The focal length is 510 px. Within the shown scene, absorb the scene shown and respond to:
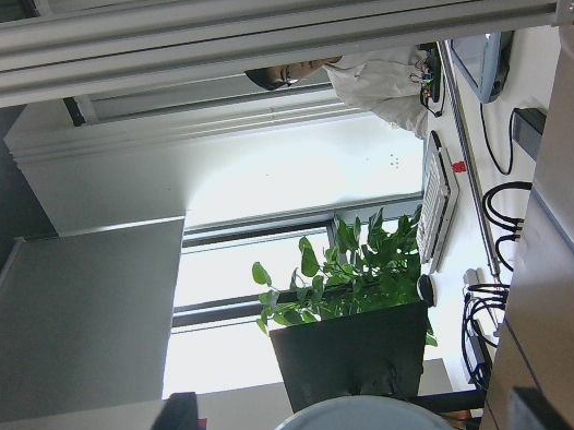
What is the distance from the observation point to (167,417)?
12.9 centimetres

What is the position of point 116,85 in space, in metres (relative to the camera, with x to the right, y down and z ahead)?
(-0.143, -0.109, 0.435)

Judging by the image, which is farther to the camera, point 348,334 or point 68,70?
point 348,334

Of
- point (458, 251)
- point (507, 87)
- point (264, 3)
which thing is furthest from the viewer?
point (458, 251)

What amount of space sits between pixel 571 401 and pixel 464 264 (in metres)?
0.626

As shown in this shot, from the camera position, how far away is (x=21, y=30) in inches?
16.25

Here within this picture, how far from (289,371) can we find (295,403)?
5.98 inches

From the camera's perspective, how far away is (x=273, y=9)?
40.9cm

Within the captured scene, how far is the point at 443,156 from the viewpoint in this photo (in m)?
1.157

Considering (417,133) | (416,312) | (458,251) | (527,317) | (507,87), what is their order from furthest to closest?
(417,133) > (458,251) > (416,312) > (507,87) > (527,317)

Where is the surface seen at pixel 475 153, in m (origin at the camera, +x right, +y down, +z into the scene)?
(0.366, -0.120, 0.972)

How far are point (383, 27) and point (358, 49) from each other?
27 mm

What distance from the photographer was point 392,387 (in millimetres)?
1179

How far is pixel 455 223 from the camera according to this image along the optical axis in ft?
3.902

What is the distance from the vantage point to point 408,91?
1.538 m

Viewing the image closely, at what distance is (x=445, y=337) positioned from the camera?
57.99 inches

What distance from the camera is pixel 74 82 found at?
17.10 inches

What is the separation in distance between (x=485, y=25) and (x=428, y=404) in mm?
902

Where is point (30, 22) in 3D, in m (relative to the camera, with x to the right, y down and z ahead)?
(-0.205, -0.154, 0.415)

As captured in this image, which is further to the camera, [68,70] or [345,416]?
[68,70]

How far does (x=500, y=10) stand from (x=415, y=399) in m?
0.915

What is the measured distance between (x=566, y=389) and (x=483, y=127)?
49.3cm
